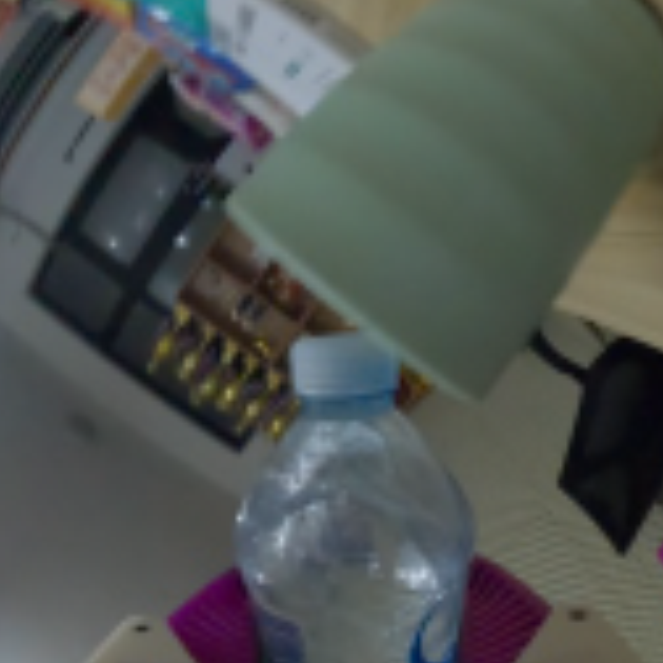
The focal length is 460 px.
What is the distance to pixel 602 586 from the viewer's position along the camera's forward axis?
1.159 meters

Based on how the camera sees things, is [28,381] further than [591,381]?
Yes

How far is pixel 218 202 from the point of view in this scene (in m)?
3.312

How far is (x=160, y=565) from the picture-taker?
249.9 centimetres

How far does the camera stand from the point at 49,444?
2.691m

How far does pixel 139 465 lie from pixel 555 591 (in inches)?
118.15

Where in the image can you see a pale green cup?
(444, 139)

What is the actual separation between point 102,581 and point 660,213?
9.193 ft

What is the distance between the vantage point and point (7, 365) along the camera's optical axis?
2971mm

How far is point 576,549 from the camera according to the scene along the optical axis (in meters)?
1.368

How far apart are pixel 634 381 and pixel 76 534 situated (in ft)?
9.412

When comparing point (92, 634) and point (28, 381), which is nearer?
point (92, 634)

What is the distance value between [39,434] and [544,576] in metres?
3.143

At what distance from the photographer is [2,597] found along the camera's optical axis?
1.487 m

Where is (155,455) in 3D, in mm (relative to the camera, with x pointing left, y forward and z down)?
(1463, 3489, 984)

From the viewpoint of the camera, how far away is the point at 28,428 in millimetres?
2647

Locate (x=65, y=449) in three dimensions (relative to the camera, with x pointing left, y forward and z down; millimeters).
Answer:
(1892, 2772, 785)

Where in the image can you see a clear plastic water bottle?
(355, 576)

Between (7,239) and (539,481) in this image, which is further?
(7,239)
